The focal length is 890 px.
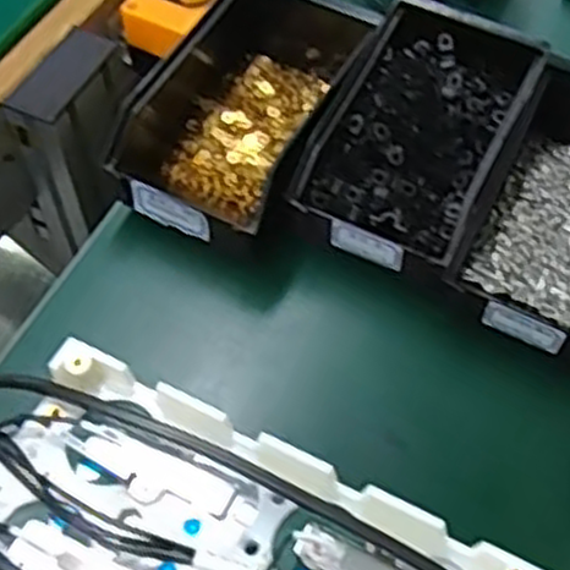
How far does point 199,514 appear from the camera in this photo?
32.3 cm

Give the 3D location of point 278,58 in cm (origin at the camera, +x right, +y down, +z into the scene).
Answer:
(-0.5, -16.2, 62.4)

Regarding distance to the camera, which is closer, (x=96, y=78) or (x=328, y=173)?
(x=328, y=173)

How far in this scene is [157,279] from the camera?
1.771ft

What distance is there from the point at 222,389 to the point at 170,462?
0.206m

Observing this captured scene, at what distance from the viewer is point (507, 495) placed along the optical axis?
0.489m

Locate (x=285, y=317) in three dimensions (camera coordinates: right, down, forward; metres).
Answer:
(0.001, 0.019, 0.536)

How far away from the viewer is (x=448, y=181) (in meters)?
0.529

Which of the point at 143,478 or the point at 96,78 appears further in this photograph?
the point at 96,78

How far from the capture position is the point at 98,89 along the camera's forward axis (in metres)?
0.593

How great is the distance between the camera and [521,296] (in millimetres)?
492

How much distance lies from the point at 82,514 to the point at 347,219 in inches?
10.09

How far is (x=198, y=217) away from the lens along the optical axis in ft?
1.723

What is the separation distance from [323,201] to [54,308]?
0.173 metres

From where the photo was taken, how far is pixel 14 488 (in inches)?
12.91

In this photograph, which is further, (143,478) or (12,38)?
(12,38)

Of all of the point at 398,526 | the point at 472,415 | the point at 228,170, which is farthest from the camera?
the point at 228,170

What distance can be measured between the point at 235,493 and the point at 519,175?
0.985 ft

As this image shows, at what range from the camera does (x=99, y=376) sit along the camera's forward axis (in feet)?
1.118

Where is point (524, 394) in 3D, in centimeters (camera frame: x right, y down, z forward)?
(13.6, 6.2, 50.0)

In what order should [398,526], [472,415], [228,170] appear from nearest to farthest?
[398,526] < [472,415] < [228,170]

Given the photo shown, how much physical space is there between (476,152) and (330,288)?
0.120 meters

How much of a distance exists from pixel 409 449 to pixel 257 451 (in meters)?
0.199
